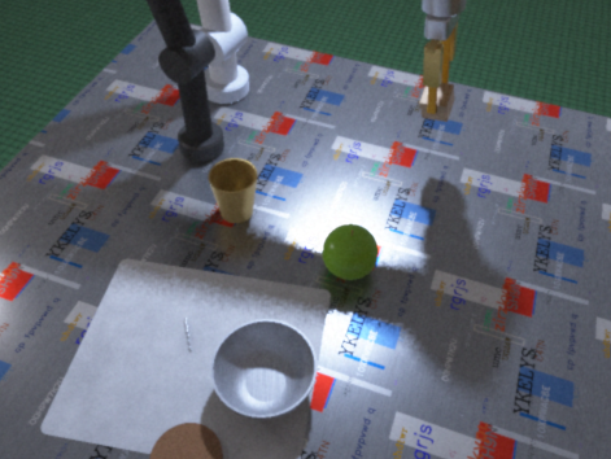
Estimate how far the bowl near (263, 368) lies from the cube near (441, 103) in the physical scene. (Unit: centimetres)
48.0 centimetres
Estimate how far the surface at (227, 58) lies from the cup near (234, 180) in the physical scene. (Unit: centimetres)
27.4 centimetres
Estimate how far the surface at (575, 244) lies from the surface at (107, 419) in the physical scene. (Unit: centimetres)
73.5 centimetres
